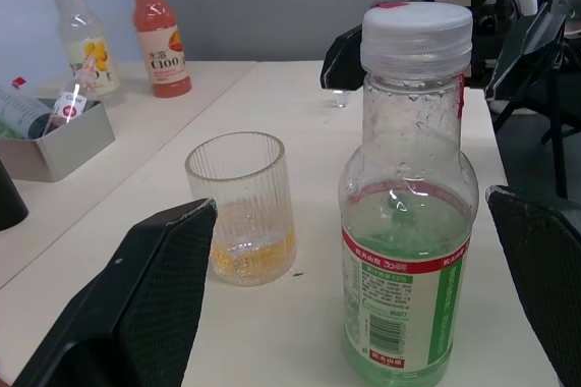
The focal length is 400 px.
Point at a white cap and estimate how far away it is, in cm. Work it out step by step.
Pixel: (413, 39)
Edge pixels: (362, 40), (470, 40)
Apparent size = 470 - 362 = 108 px
Actual size ≈ 3.8 cm
Distance = focal length · actual size / apparent size = 400 · 3.8 / 108 = 14.1 cm
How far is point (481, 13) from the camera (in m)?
0.208
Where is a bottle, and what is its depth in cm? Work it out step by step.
Pixel: (409, 186)
Edge pixels: (339, 198), (477, 198)
Apparent size = 477 - 339 = 138 px
Actual size ≈ 6.0 cm
Distance = focal length · actual size / apparent size = 400 · 6.0 / 138 = 17.4 cm
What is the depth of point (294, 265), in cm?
31.1
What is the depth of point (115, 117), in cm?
57.8
